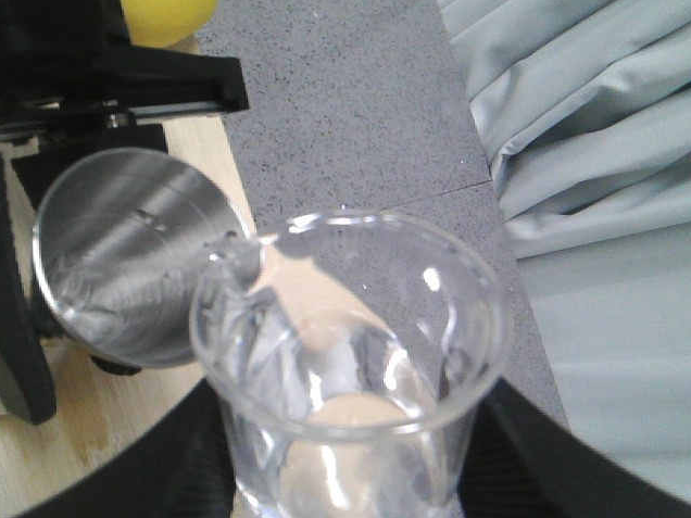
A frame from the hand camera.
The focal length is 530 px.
For this image, determine the depth of the surface at (445, 249). Report lengths in centimeters. Number only.
9.9

What's the range from the camera to the surface at (543, 151)? Report lengths in centimeters. Number only.
50.8

Given the surface at (607, 28) and the surface at (245, 374), return the one farther from the camera.
surface at (607, 28)

From this vantage point, how far off is the surface at (397, 74)? Report lengths in centimeters. Number only.
45.6

distance from camera to the surface at (293, 411)? Report lengths in centimeters. Number only.
11.0

Please tell me the depth of the surface at (629, 96) as seen from the camera. Report lengths in centimeters. Number only.
42.9

